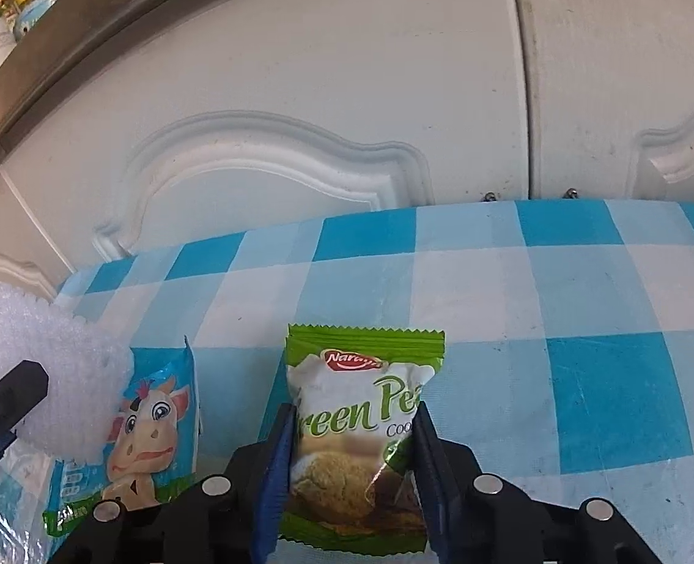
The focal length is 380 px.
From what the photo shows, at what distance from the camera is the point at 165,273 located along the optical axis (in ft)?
0.790

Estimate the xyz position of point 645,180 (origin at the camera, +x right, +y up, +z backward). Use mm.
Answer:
(186, 70, -176)

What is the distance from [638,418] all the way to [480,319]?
0.254 ft

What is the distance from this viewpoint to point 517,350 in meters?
0.134

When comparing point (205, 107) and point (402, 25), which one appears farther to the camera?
point (205, 107)

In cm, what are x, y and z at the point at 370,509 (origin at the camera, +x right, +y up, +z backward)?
(0.6, -5.7, -8.3)

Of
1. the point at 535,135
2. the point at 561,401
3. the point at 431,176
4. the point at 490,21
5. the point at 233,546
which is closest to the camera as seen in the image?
the point at 233,546

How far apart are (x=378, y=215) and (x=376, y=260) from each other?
3.9cm

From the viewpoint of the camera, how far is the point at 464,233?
0.624 ft

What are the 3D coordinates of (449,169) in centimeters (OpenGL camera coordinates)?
(5.8, 6.6, -20.6)

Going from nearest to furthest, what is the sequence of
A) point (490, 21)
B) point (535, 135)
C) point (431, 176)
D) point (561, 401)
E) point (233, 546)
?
point (233, 546) → point (561, 401) → point (490, 21) → point (535, 135) → point (431, 176)

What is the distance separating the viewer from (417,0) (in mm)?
141

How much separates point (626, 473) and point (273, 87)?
0.235 metres

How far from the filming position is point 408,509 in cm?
8.5

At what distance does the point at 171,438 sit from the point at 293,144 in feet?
0.548

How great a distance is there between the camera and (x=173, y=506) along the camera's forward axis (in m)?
0.060

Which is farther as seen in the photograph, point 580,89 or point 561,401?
point 580,89

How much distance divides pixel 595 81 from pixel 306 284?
193mm

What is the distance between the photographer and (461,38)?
15.2 centimetres

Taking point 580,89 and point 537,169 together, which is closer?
point 580,89

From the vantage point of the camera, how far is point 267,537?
0.064 metres

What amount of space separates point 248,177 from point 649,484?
0.255 metres

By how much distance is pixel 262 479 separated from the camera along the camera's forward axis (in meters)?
0.072
